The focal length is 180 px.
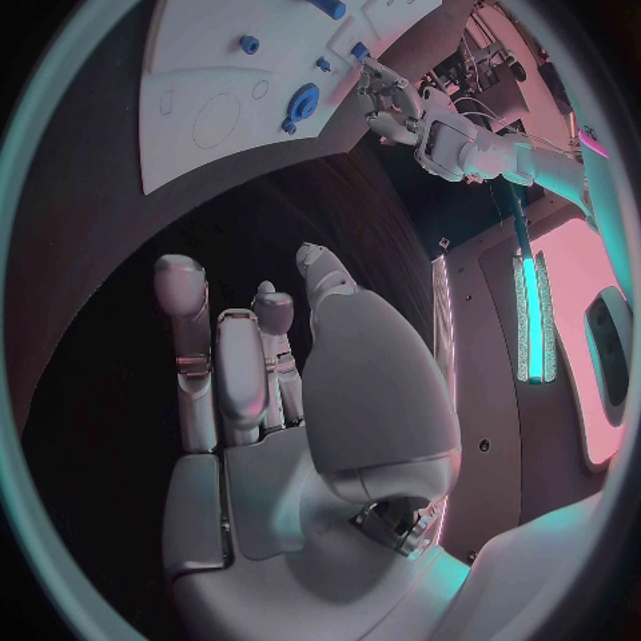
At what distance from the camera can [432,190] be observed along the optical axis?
2.163 meters

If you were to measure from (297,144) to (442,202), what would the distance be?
301.5 centimetres

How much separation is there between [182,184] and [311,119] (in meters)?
0.267

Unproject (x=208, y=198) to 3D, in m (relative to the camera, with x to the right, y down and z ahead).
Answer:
(-0.179, -0.165, 0.246)

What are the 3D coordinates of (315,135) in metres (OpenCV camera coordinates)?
(0.001, -0.363, 0.354)

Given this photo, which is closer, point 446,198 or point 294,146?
point 294,146

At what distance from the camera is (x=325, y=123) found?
32.7 centimetres

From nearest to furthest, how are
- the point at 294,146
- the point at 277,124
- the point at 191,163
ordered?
the point at 191,163, the point at 277,124, the point at 294,146

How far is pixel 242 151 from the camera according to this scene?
0.726 ft

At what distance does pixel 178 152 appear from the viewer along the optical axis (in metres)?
0.127

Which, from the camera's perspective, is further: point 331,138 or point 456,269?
point 456,269

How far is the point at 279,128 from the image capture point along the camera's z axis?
0.779 ft

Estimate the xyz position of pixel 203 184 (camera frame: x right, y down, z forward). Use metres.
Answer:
(-0.168, -0.164, 0.211)

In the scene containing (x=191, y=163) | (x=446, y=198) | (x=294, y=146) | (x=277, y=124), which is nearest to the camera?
(x=191, y=163)

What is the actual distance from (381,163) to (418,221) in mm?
948

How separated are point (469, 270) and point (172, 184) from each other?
3056 mm

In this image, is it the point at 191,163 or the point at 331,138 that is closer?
the point at 191,163

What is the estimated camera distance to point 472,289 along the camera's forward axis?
1.798 metres

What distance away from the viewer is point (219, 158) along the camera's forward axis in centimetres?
19.4

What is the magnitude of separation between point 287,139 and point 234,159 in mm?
131

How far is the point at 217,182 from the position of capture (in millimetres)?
235

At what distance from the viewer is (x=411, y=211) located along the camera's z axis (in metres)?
2.418

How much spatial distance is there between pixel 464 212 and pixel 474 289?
49.12 inches
